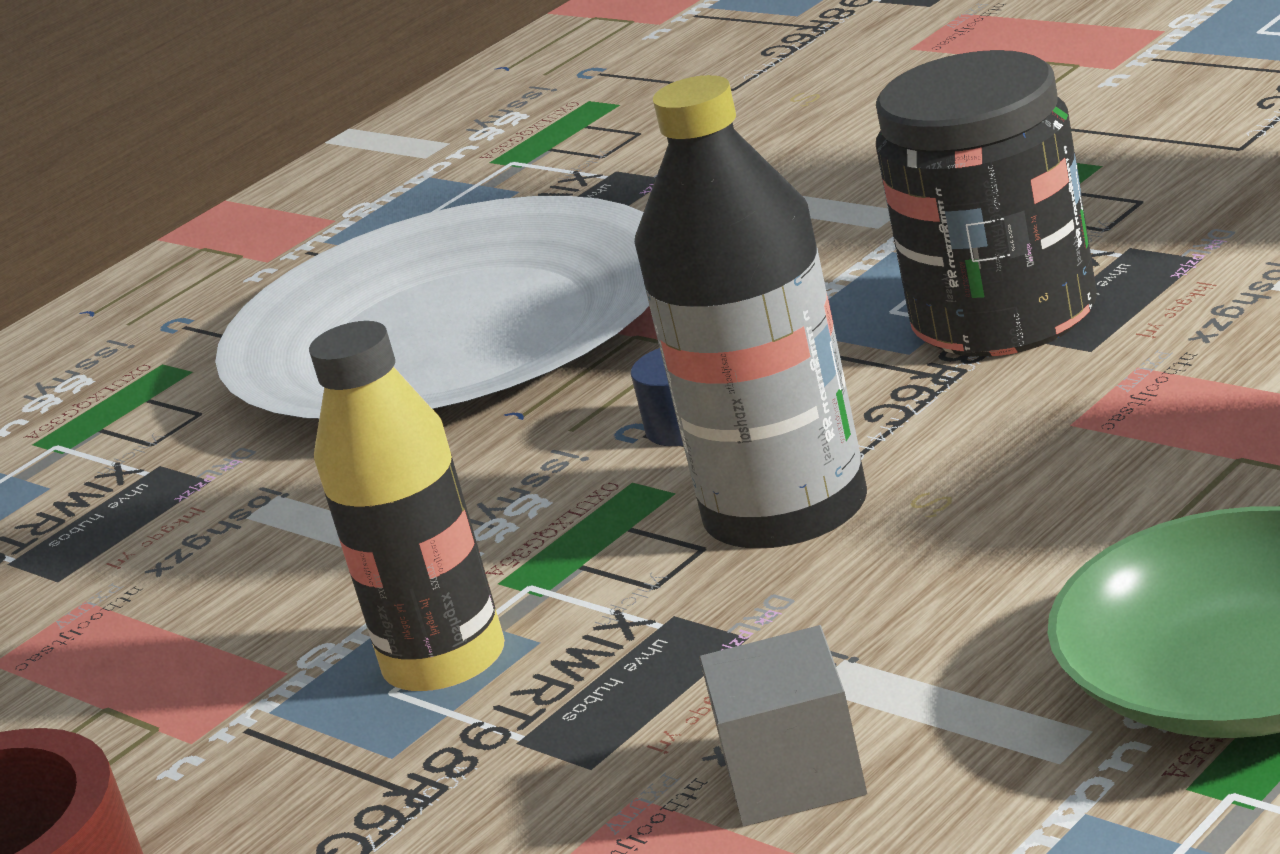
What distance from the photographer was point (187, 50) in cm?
391.7

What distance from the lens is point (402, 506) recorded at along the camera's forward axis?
3.384ft

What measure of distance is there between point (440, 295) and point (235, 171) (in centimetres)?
211.2

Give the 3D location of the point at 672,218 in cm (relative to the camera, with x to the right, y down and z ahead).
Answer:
(1.2, -8.0, 105.4)

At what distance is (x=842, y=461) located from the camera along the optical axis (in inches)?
43.44

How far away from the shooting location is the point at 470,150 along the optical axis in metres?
1.57

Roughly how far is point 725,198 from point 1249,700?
0.27m

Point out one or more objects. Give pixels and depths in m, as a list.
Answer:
- block (783, 725): 0.931 m
- bottle (400, 516): 1.033 m

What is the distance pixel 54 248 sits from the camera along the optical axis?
3349 millimetres

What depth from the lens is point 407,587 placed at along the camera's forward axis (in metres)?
1.05

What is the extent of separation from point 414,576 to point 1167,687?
28.5 cm

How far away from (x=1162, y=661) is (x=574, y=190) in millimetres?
592

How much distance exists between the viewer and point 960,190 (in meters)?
1.17

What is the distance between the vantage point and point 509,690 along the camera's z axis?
1057mm

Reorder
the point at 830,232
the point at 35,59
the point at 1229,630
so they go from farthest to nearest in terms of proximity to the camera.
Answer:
the point at 35,59 > the point at 830,232 > the point at 1229,630

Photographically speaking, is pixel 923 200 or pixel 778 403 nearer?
pixel 778 403

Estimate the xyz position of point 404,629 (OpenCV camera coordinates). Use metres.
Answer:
(-0.091, 0.078, 1.057)
